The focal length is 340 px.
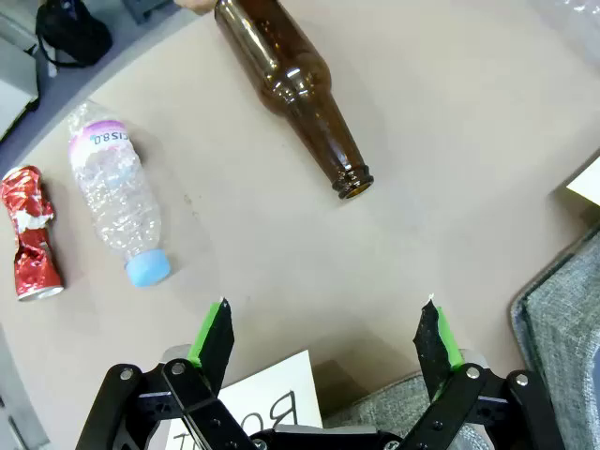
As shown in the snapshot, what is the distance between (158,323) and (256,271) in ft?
0.30

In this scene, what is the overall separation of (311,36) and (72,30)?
5.348 feet

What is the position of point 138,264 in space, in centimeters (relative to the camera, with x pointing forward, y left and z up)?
(22.4, 12.2, -1.6)

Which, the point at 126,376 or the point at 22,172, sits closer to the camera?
the point at 126,376

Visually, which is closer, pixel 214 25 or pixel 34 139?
pixel 214 25

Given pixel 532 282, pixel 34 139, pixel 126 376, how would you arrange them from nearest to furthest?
pixel 126 376 → pixel 532 282 → pixel 34 139

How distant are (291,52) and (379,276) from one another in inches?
6.60

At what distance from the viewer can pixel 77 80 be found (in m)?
1.39

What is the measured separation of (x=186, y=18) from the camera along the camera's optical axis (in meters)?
1.32

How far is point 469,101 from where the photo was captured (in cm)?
23.6

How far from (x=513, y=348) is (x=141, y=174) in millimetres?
321

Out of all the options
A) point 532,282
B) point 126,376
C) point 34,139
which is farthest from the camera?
point 34,139

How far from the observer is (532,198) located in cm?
22.4

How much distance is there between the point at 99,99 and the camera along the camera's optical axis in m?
0.28

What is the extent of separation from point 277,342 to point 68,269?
0.687ft

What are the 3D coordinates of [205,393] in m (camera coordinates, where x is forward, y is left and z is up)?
(0.089, 0.029, -0.044)

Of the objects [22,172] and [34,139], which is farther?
[34,139]

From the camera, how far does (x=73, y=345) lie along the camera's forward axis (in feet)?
0.84

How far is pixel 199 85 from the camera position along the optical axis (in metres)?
0.26

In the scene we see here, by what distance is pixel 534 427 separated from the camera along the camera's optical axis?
0.229 feet

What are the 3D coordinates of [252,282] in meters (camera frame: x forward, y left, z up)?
(0.243, 0.040, -0.029)

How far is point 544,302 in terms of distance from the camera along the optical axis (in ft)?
0.67

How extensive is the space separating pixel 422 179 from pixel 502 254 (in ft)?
0.27
